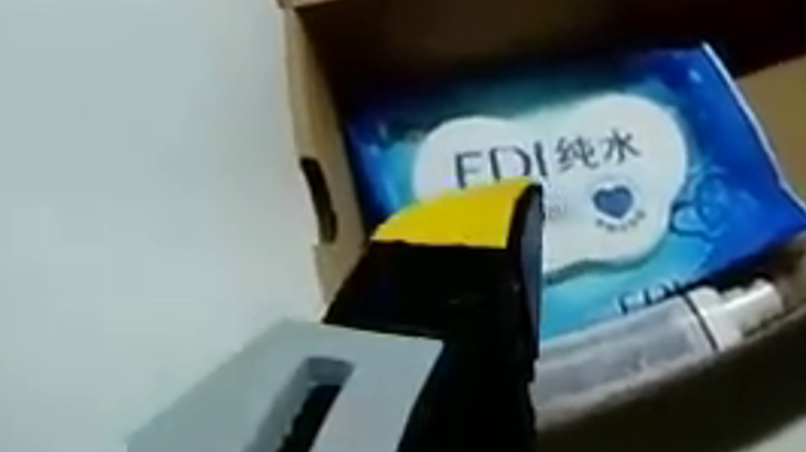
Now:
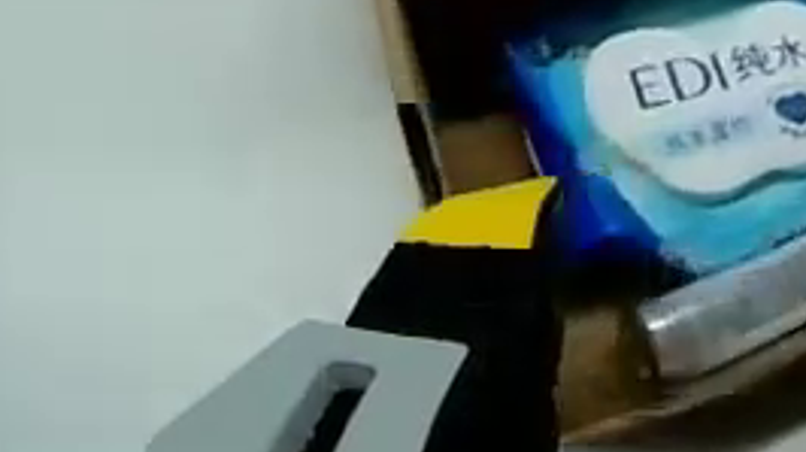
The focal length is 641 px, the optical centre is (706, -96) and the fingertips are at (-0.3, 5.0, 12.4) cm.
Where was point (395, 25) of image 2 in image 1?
[304, 97]
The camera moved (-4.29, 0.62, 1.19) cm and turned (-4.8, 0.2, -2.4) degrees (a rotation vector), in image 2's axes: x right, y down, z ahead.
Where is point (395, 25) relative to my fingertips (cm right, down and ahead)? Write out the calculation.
Same point in image 1: (304, 97)
Lens distortion: too large to triangulate
Depth ≈ 15.8 cm
Right of the camera ≈ -8.5 cm
Down from the camera ≈ 3.3 cm
Offset = (right, down, depth) − fingertips = (-8.5, 3.3, 15.8) − (-0.3, 5.0, 12.4) = (-8.2, -1.7, 3.4) cm
Between the fingers? no
